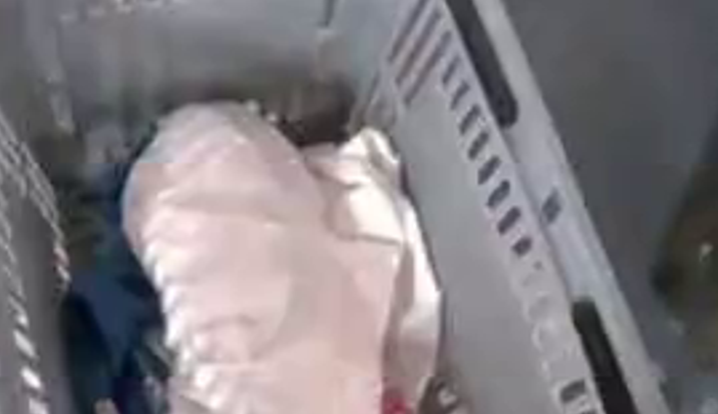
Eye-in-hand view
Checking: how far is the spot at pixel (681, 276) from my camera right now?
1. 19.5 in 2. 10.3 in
1. 19.5 in
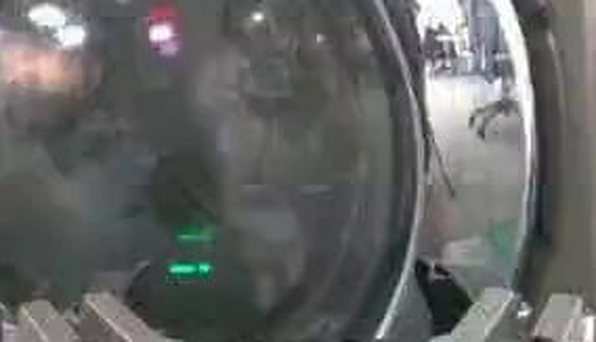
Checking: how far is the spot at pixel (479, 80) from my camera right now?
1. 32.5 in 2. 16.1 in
2. 16.1 in
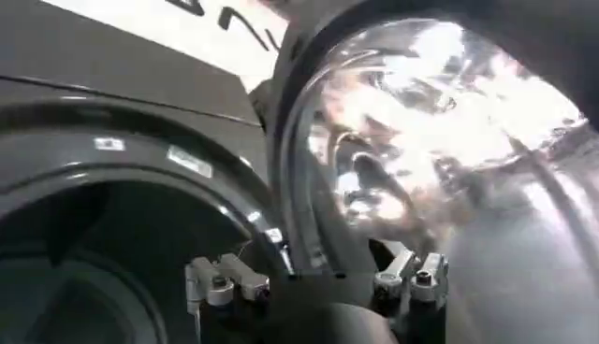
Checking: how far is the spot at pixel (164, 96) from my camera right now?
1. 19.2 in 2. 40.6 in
1. 19.2 in
